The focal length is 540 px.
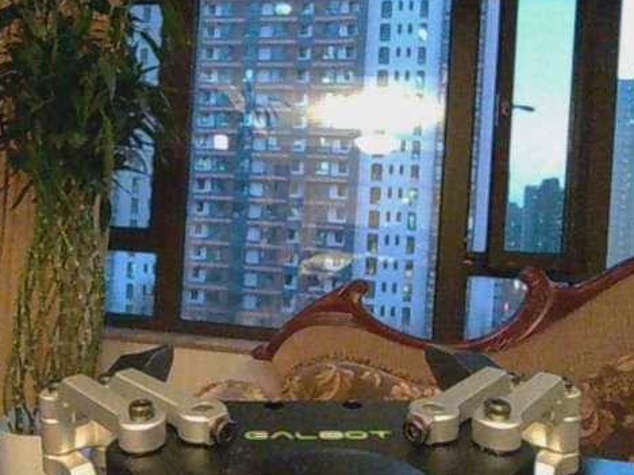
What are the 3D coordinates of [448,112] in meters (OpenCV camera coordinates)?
(0.593, -0.571, 2.474)

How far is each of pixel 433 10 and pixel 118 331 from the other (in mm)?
2138

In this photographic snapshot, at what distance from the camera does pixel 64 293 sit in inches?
66.03

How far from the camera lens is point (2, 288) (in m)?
2.18

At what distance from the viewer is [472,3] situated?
2.46m

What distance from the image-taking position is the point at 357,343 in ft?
5.61

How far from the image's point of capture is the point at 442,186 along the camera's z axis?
2.48 m

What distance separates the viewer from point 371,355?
1.68m

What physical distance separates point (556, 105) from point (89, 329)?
2.12m

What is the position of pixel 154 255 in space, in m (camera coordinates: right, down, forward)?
(-0.800, 0.089, 2.572)

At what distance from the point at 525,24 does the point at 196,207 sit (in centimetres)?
169.1

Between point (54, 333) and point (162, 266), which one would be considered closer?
point (54, 333)

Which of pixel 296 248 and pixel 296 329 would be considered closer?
pixel 296 329

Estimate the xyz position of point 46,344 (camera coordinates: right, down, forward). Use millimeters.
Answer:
(-909, 362, 1722)

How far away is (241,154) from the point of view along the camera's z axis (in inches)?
100.03

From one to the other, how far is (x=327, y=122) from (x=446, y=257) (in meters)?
0.83

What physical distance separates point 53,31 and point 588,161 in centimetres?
218.0

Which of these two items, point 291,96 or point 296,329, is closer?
point 296,329

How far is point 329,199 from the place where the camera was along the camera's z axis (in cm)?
252.6

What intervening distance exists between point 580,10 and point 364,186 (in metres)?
1.19

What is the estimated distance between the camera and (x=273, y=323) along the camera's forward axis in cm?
253.3
